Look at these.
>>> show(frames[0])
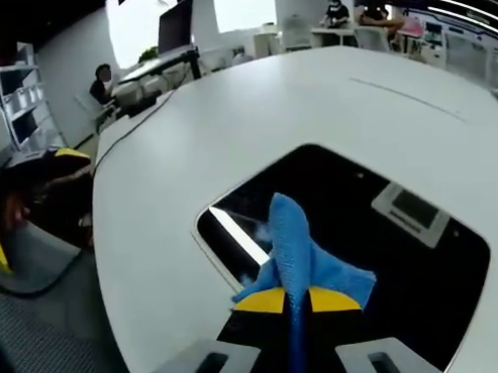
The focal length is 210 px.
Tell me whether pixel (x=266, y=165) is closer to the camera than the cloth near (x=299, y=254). no
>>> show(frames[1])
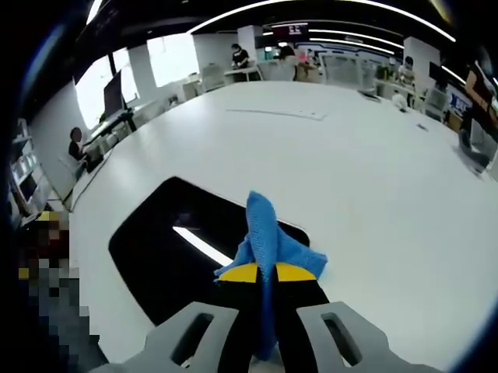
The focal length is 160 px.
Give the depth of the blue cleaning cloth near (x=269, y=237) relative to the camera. ~11.7 centimeters
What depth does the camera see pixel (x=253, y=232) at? ~12.1 centimeters
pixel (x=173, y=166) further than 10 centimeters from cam yes
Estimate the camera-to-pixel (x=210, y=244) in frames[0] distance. ~16.7 centimeters
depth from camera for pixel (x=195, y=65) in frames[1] ~394.9 centimeters
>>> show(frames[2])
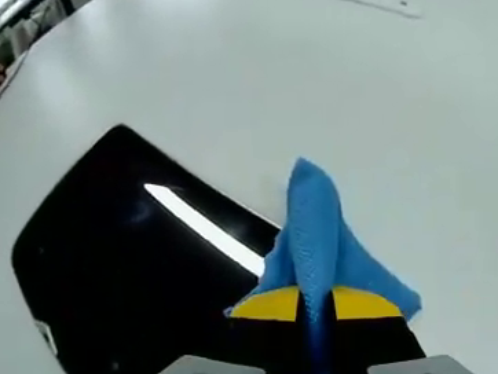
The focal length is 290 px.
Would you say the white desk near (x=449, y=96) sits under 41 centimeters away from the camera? yes
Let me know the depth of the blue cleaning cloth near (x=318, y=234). ~11.6 centimeters
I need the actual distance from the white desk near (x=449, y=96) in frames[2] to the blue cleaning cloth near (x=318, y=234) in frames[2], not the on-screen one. ~17.0 centimeters
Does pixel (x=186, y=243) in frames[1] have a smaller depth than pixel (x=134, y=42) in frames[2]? yes
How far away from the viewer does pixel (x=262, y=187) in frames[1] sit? ~20.5 centimeters
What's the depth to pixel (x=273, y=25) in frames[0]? ~338.6 centimeters
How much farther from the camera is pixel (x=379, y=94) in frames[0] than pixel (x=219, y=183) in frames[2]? 15.8 centimeters
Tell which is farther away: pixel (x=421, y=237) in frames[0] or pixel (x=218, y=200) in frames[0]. pixel (x=218, y=200) in frames[0]
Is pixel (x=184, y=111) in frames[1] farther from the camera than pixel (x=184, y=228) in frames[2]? yes
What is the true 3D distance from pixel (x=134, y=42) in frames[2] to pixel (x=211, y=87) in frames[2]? ~18.0 centimeters
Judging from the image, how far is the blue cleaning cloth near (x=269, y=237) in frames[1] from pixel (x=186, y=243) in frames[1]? ~9.2 centimeters
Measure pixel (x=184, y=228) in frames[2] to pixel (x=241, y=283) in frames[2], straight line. ~4.7 centimeters
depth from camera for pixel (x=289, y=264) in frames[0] ~11.0 centimeters
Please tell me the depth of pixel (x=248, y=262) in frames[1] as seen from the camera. ~11.4 centimeters
